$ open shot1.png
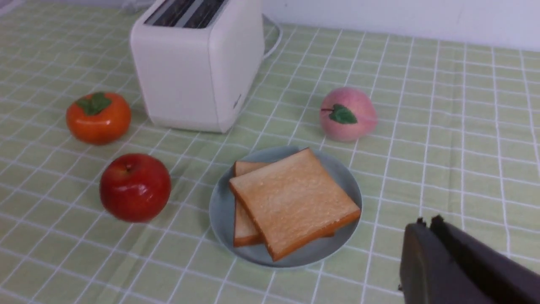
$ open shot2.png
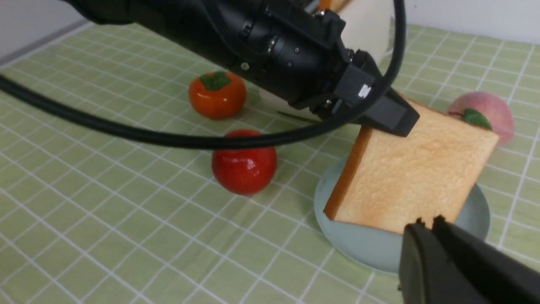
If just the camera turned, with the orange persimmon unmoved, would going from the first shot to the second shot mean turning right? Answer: no
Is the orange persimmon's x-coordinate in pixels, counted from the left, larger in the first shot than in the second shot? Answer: no
